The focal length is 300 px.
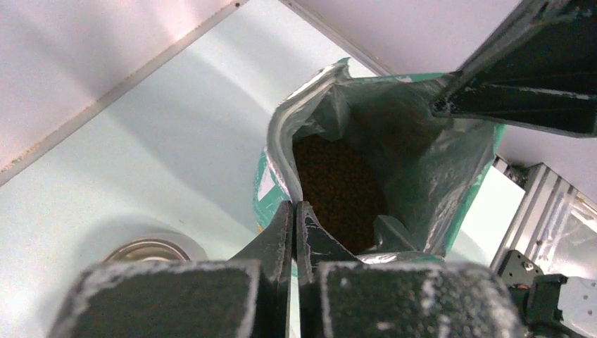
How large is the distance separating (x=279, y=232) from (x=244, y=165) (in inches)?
17.36

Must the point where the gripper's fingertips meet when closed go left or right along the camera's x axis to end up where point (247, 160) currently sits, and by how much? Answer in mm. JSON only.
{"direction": "left", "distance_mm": 91}

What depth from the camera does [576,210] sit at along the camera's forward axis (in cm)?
61.8

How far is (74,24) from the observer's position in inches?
16.26

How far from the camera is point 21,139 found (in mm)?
461

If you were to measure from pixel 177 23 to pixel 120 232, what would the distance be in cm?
38.9

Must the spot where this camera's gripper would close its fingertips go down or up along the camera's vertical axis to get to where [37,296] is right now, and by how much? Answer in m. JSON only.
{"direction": "down", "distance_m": 0.158}

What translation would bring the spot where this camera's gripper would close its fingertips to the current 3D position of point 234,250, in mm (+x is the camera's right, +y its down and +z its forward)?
(-103, 111, 332)

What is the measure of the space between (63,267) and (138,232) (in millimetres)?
108

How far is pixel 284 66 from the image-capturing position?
24.06 inches

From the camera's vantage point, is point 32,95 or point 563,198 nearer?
point 32,95

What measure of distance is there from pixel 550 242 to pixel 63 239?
0.851 metres

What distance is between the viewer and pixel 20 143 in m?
0.462

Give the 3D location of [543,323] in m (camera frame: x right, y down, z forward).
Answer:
(0.327, 0.207, 0.403)

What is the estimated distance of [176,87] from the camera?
55.7 cm

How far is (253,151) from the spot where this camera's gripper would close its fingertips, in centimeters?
40.3

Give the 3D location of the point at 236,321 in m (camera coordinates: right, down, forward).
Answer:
(-0.007, 0.016, 0.031)

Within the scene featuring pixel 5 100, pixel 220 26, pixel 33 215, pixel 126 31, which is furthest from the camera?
pixel 220 26

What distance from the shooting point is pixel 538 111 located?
154 mm

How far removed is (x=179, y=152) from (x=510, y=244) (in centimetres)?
63.3

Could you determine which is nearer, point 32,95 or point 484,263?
point 32,95

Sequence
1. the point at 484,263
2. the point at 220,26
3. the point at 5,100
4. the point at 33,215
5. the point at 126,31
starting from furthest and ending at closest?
the point at 220,26 → the point at 484,263 → the point at 126,31 → the point at 33,215 → the point at 5,100

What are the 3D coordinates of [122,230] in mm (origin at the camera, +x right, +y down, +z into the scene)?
(-275, 94, 463)

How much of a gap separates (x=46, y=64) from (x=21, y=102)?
0.067m

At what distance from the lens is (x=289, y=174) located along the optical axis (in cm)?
13.6

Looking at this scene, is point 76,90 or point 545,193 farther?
point 545,193

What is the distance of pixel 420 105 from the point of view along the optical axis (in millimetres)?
194
